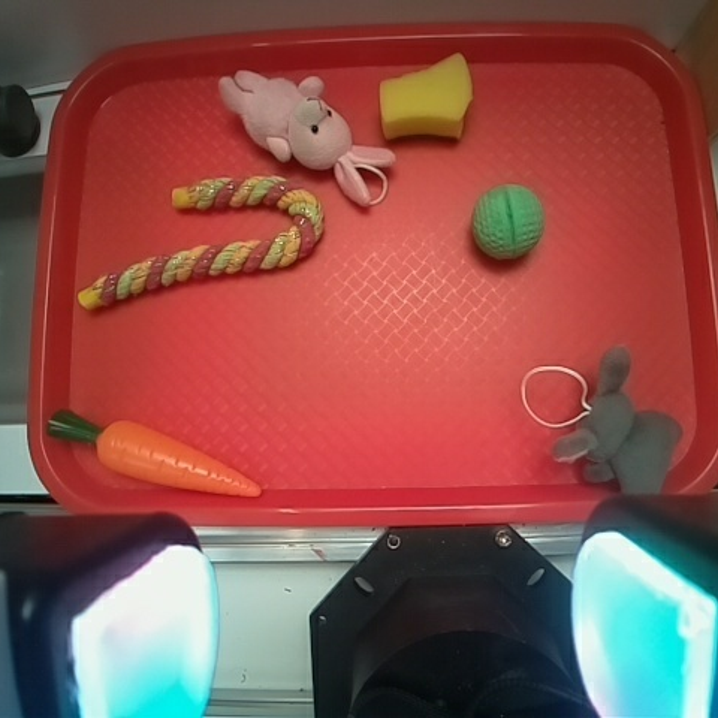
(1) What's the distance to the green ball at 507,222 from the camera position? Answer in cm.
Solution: The camera is 27.0 cm from the green ball at 507,222.
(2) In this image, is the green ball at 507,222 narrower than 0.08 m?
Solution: yes
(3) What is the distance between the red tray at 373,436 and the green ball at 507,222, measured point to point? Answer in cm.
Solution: 14.4 cm or so.
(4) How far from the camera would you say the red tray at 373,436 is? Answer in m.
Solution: Looks like 0.294 m.
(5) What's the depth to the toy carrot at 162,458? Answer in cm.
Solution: About 28.1 cm.
